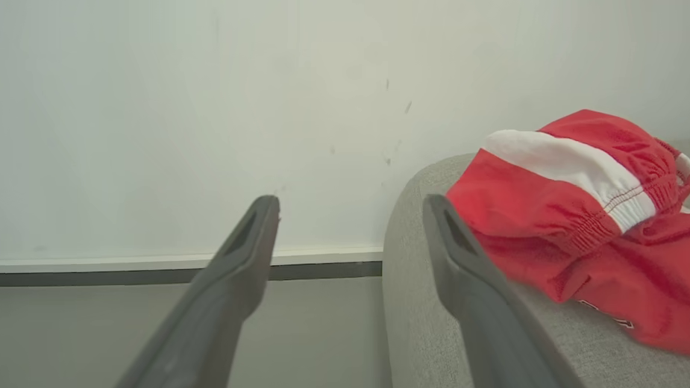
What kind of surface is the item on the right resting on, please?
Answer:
A grey, fabric-covered, rounded seat or cushion
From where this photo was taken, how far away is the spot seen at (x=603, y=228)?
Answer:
0.186 metres
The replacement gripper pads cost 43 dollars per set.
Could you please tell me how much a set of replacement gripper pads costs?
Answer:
A set of replacement gripper pads costs 43 dollars.
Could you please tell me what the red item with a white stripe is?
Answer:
It appears to be a piece of clothing with a gathered, elasticated edge.
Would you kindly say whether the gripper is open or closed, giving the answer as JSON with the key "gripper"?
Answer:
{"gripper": "open"}
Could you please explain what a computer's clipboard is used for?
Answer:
It temporarily holds copied or cut data so that it can be pasted elsewhere.
